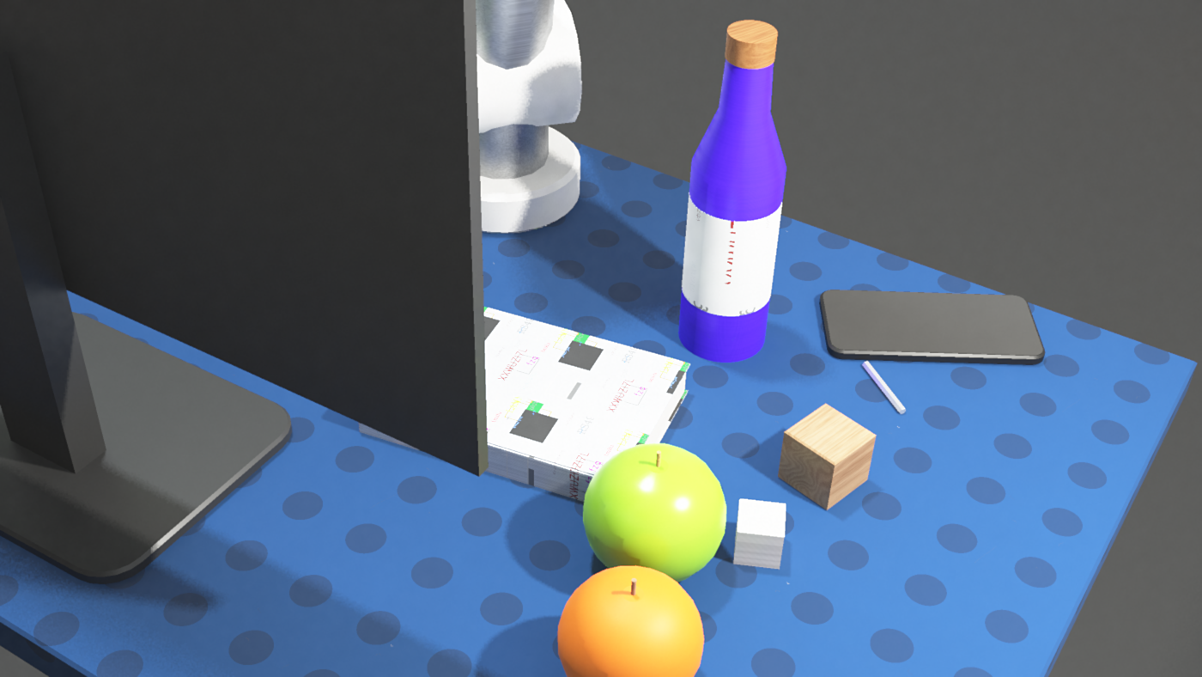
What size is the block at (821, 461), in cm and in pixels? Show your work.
True size ≈ 5.3 cm
Edge pixels: (801, 492), (849, 419)
Size in the image = √((849 - 801)² + (492 - 419)²) = 87 px
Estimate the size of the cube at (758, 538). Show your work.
True size ≈ 3.6 cm
Edge pixels: (756, 565), (763, 502)
Size in the image = √((763 - 756)² + (565 - 502)²) = 63 px
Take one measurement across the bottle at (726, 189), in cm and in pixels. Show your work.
True size ≈ 5.8 cm
Edge pixels: (690, 186), (782, 195)
Size in the image = √((782 - 690)² + (195 - 186)²) = 92 px
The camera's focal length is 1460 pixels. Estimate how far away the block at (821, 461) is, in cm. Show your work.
Distance = focal length · true size / size in the image = 1460 · 5.3 / 87 = 88.9 cm
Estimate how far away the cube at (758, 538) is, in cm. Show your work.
Distance = focal length · true size / size in the image = 1460 · 3.6 / 63 = 83.4 cm
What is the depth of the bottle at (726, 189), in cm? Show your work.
Distance = focal length · true size / size in the image = 1460 · 5.8 / 92 = 92.0 cm
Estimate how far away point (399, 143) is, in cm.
61.7
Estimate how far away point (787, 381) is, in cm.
97.9
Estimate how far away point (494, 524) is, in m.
0.869
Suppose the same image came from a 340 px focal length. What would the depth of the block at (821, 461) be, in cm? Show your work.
Distance = focal length · true size / size in the image = 340 · 5.3 / 87 = 20.7 cm
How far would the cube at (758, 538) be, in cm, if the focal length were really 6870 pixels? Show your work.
Distance = focal length · true size / size in the image = 6870 · 3.6 / 63 = 392.6 cm
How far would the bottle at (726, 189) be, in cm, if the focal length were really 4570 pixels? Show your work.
Distance = focal length · true size / size in the image = 4570 · 5.8 / 92 = 288.1 cm
